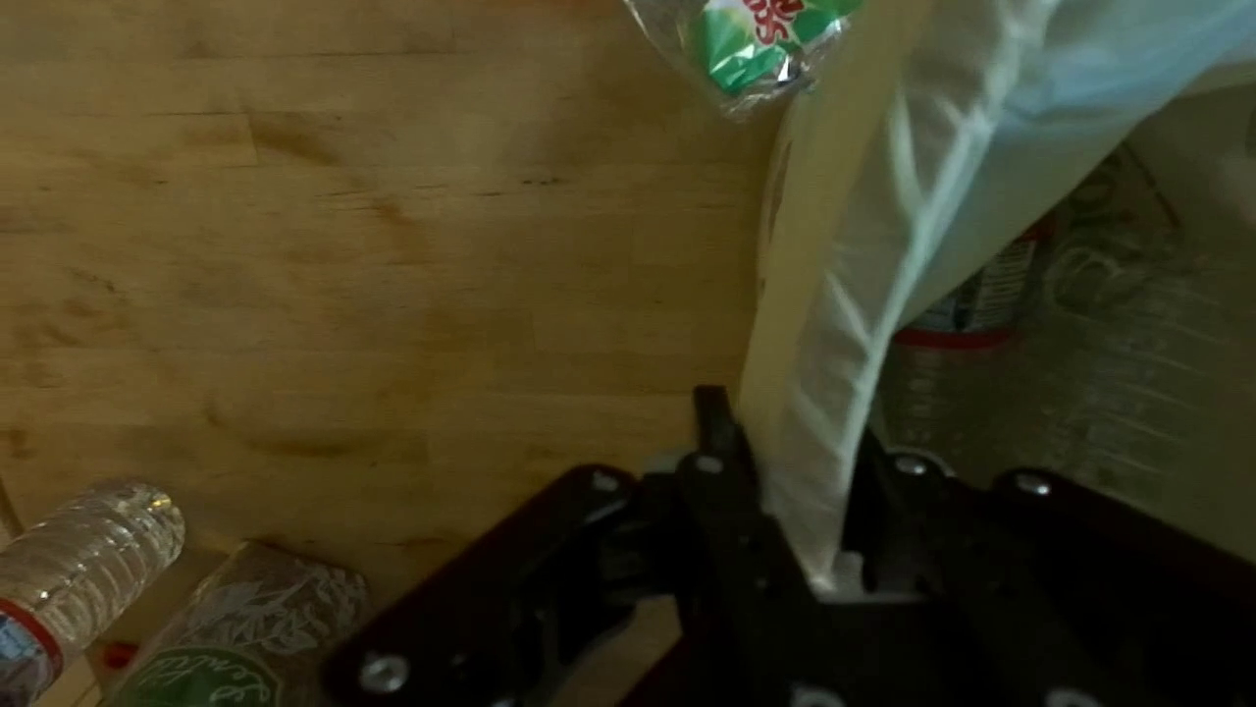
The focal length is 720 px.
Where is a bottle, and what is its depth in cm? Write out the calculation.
Pixel: (84, 561)
Opposite edges: (20, 536), (109, 625)
Size in pixels = √((109 − 20)² + (625 − 536)²) = 126 px
Physical size ≈ 6.2 cm
Depth = focal length × physical size / size in pixels = 720 × 6.2 / 126 = 35.4 cm
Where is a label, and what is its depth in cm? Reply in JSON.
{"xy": [198, 676], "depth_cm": 33.7}
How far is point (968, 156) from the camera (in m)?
0.106
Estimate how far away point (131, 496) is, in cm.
40.5
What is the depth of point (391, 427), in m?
0.387
